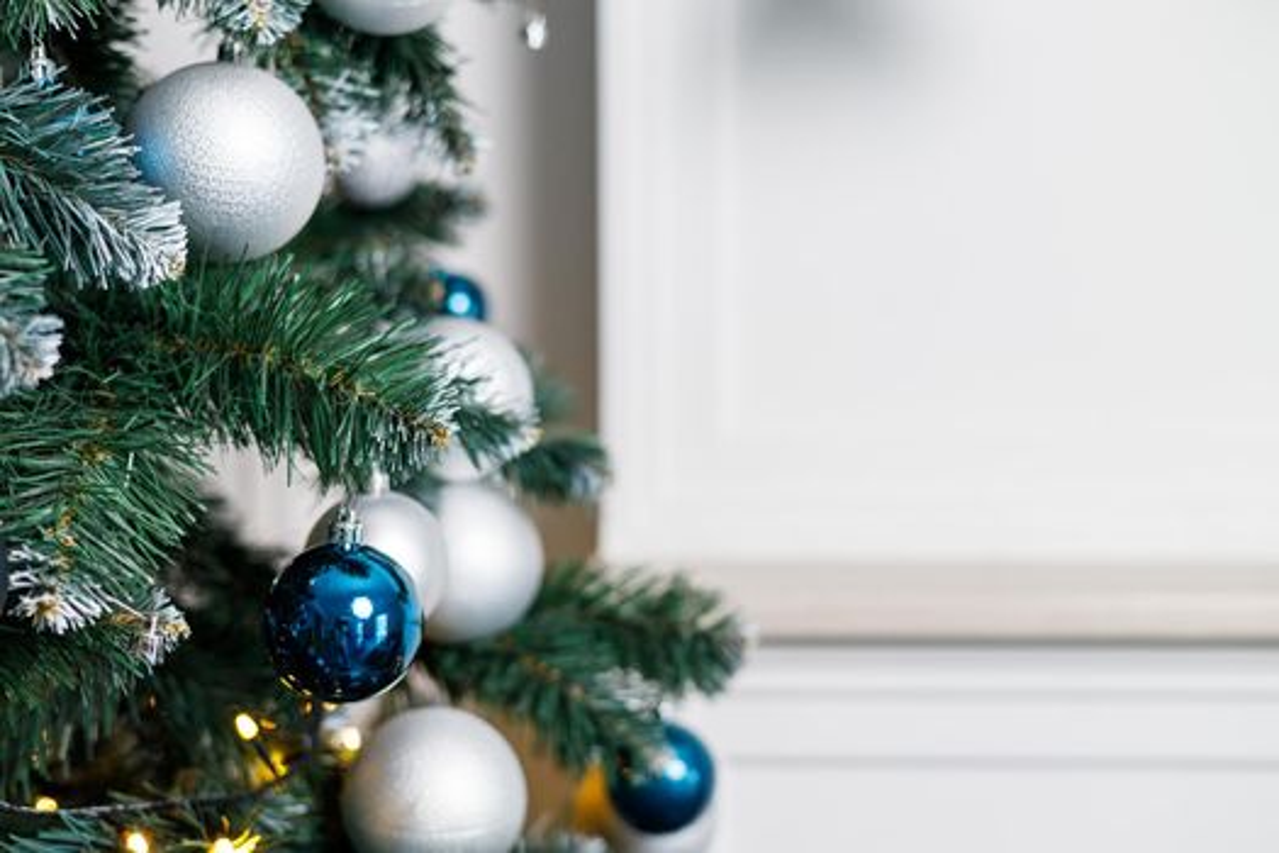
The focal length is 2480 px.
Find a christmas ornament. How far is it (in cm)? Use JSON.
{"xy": [230, 157], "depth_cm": 95.8}
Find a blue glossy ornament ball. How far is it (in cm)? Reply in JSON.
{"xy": [342, 622], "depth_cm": 93.0}
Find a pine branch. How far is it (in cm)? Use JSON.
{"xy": [286, 369], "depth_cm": 93.8}
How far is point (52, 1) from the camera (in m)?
0.921
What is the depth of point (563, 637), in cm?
118.1
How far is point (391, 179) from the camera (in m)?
1.225
